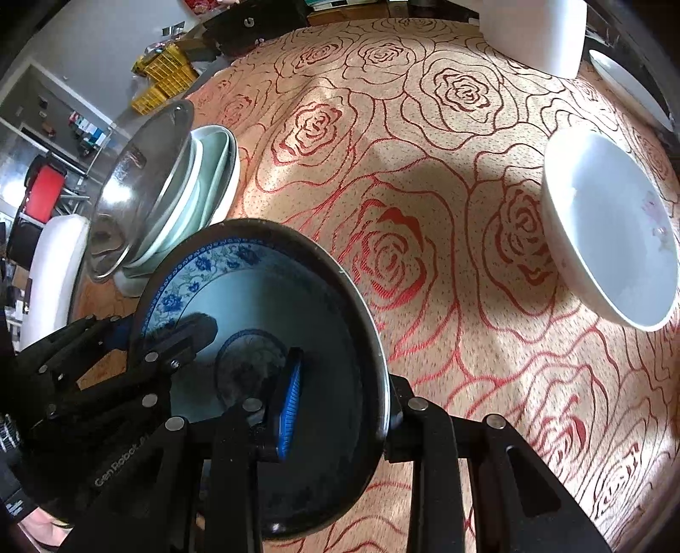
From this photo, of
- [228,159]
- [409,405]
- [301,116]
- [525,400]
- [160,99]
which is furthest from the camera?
[160,99]

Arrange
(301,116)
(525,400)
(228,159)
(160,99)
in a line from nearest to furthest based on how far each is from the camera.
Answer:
(525,400), (228,159), (301,116), (160,99)

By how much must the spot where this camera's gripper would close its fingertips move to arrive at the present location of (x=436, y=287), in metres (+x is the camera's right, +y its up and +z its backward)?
(0.056, 0.037, -0.006)

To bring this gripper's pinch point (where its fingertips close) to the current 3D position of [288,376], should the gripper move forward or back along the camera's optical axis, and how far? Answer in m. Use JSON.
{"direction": "back", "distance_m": 0.034}

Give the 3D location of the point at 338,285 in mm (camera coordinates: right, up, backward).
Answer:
(2, 1, -90)

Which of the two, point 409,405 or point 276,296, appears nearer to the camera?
point 409,405

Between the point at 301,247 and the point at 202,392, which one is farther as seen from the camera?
the point at 202,392

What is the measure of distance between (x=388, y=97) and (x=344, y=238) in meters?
0.144

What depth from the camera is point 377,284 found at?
14.6cm

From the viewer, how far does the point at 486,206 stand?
137 mm

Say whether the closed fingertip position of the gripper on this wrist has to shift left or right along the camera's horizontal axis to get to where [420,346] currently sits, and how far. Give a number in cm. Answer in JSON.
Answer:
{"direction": "right", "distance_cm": 4.5}

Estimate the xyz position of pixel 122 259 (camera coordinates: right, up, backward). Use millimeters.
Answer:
(-139, 19, -131)

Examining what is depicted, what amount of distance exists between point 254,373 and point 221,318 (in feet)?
0.116

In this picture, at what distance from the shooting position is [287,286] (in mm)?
118

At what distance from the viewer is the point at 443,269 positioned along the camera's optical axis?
13.7 cm

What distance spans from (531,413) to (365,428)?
104 millimetres

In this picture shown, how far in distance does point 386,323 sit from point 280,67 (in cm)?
34.5

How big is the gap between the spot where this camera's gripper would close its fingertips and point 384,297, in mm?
44

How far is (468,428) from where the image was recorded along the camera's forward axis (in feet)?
0.229

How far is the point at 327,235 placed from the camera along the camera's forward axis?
16.3 centimetres

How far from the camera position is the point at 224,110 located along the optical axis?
0.828ft

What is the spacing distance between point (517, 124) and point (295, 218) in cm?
19.8

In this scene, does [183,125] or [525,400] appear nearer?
[525,400]

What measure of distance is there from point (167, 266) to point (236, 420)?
0.093m

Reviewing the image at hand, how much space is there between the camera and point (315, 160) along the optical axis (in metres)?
0.182

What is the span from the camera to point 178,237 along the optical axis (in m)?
0.161

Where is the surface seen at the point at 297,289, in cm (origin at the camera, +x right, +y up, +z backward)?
(-1.6, 0.0, -11.6)
